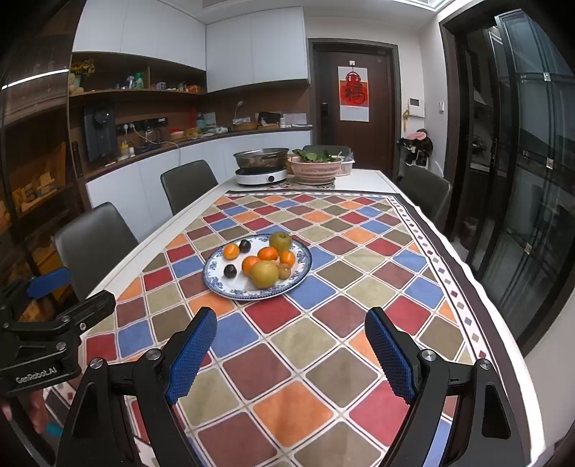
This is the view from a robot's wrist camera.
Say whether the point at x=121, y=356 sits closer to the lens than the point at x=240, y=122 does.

Yes

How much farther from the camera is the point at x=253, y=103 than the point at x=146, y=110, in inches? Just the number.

27

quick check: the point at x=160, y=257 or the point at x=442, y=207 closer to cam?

point at x=160, y=257

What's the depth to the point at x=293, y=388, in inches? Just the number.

9

